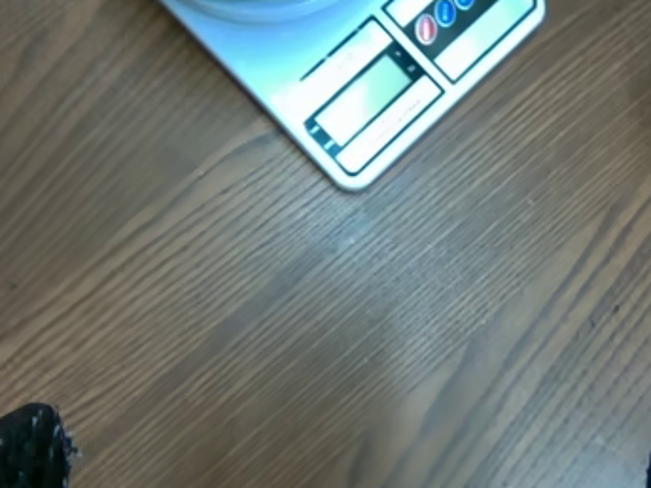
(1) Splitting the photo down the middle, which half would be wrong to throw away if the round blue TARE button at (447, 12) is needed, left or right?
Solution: Right.
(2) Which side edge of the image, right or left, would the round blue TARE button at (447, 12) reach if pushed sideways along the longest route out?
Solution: Left.
